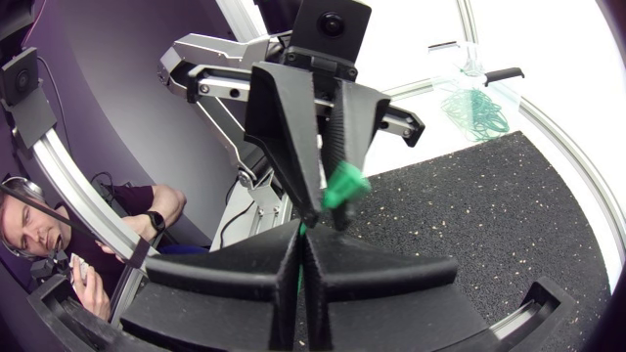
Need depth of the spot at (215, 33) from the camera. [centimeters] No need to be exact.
About 229 cm from the camera.
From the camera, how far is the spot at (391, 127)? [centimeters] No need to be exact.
Depth: 15 cm.
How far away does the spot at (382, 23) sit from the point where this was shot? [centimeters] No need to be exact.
It's about 58 cm away.
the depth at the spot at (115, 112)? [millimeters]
986 mm.
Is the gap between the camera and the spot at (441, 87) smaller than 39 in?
Yes.
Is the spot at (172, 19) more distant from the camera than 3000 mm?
No.
